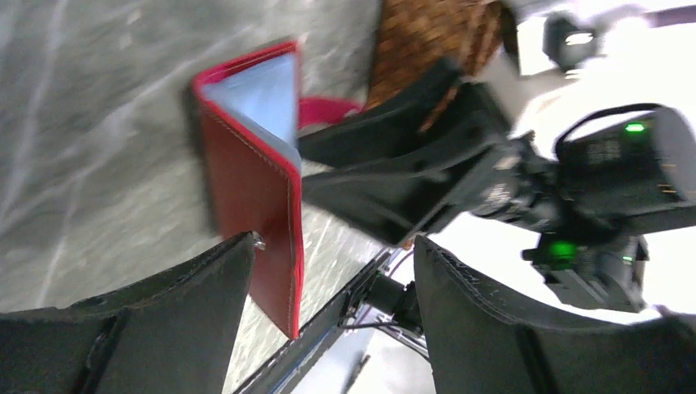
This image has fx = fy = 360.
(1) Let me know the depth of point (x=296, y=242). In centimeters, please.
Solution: approximately 15.1 cm
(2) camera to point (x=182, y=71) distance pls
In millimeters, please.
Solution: approximately 153 mm
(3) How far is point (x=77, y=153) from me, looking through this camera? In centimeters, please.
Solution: approximately 12.7 cm
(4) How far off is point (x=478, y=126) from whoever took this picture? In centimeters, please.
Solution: approximately 17.8 cm
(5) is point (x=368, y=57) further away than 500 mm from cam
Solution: no
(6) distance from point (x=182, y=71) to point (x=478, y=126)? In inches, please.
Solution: approximately 5.6 in
